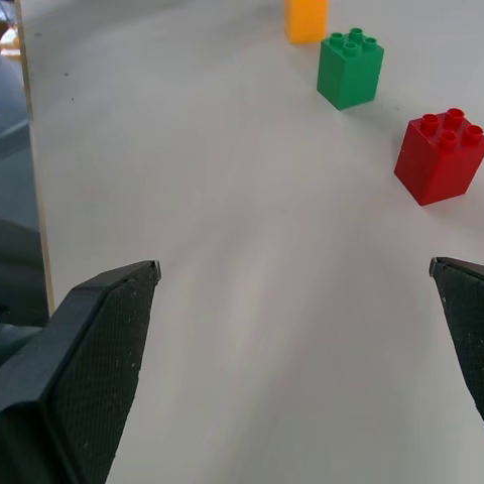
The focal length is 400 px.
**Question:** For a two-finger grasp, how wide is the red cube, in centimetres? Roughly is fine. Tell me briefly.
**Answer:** 4 cm

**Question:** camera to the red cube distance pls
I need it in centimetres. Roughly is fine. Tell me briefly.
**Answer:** Close to 20 cm.

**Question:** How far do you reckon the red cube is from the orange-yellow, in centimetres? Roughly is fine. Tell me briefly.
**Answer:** Looks like 20 cm.

